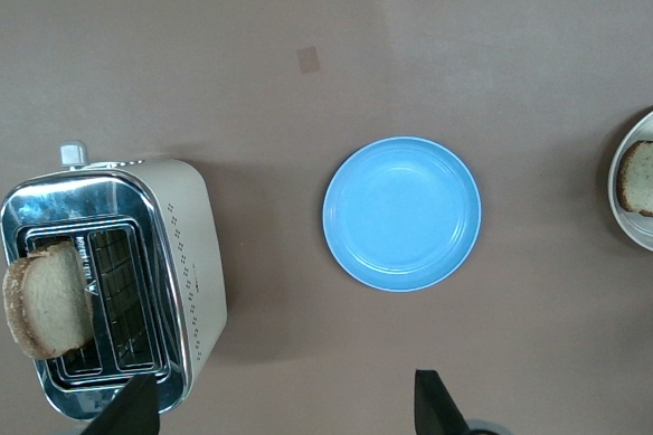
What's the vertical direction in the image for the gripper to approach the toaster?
Up

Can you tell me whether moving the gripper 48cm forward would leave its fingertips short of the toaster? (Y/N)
N

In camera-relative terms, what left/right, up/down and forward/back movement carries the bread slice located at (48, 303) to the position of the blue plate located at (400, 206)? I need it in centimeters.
34.5cm to the right, 9.0cm up, 17.8cm forward

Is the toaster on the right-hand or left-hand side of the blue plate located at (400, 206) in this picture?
Left

